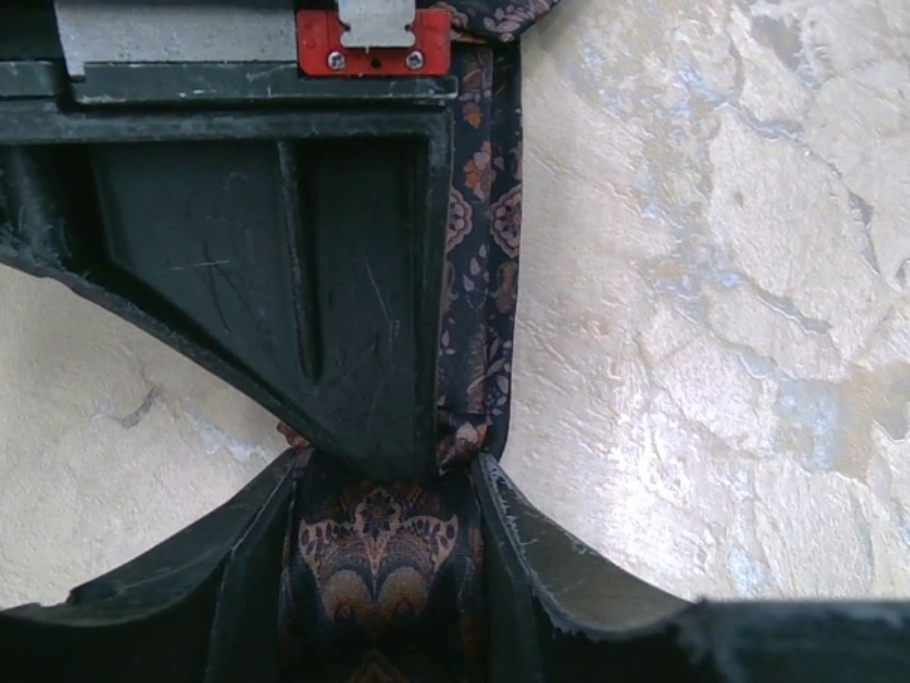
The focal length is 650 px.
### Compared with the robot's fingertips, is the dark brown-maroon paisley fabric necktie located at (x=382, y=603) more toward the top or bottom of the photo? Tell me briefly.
The dark brown-maroon paisley fabric necktie located at (x=382, y=603) is closer to the bottom edge than the robot's fingertips.

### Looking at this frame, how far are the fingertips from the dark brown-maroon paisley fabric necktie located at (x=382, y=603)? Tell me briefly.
Estimated at 40 millimetres.

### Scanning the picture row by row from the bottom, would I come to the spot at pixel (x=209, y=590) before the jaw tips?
Yes.

